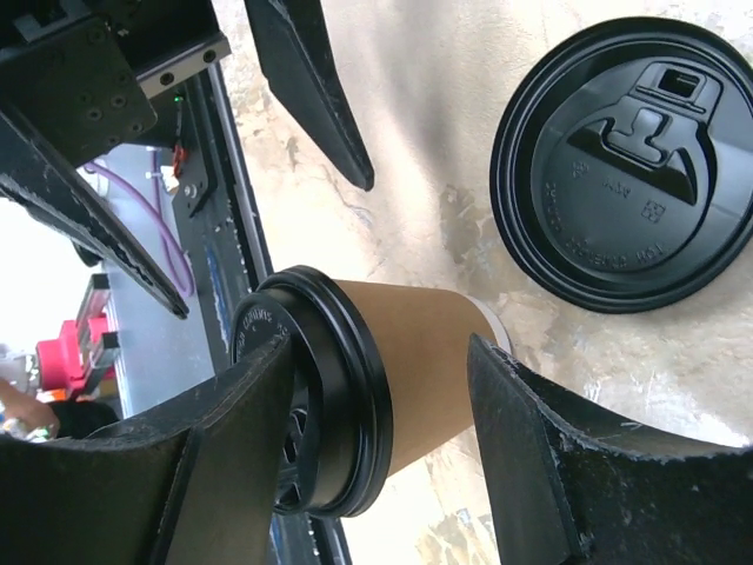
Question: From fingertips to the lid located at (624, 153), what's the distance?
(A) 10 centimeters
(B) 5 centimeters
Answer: A

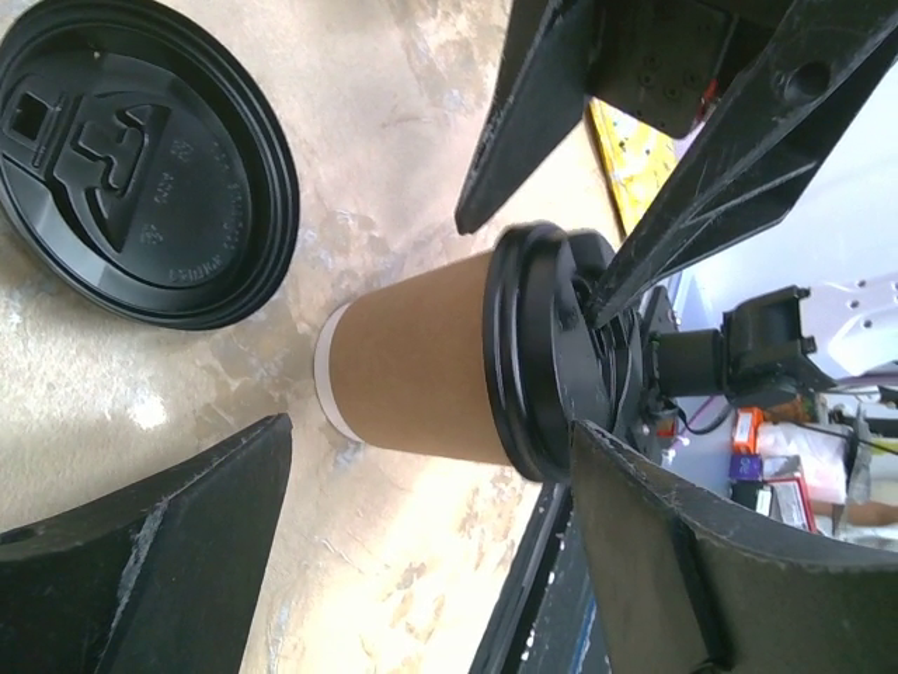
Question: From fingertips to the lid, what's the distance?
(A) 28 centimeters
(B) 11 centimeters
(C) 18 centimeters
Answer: B

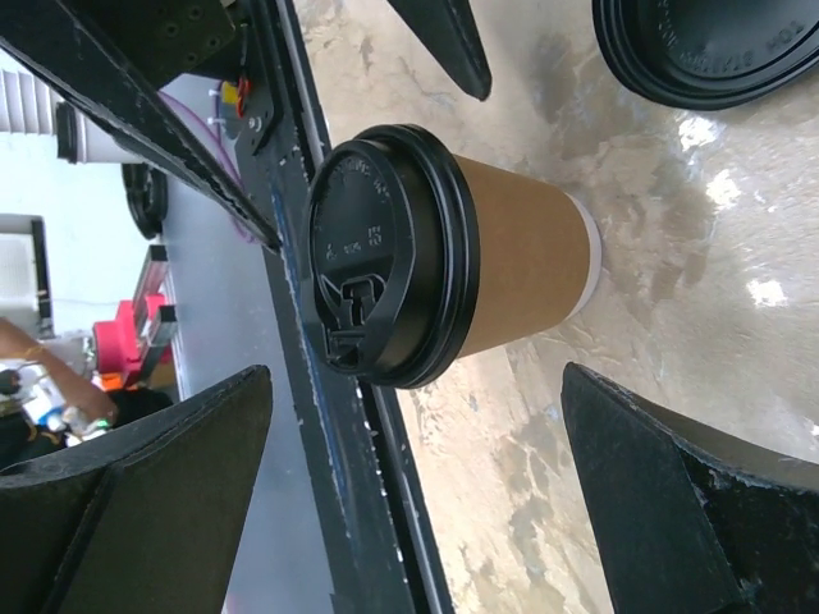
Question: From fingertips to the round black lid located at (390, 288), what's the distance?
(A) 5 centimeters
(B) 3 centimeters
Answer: B

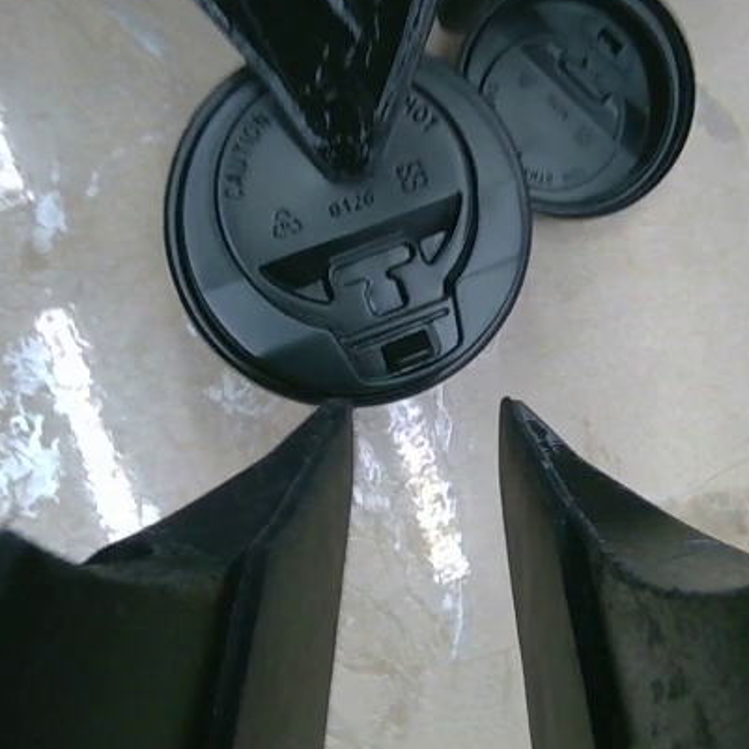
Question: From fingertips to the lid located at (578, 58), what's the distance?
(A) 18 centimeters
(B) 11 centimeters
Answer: A

